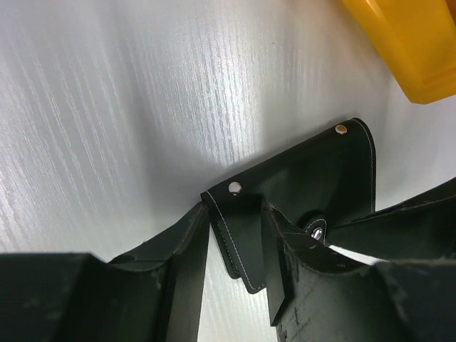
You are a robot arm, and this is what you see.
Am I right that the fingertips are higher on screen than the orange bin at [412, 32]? No.
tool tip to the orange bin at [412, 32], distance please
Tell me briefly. Around 4.6in to the orange bin.
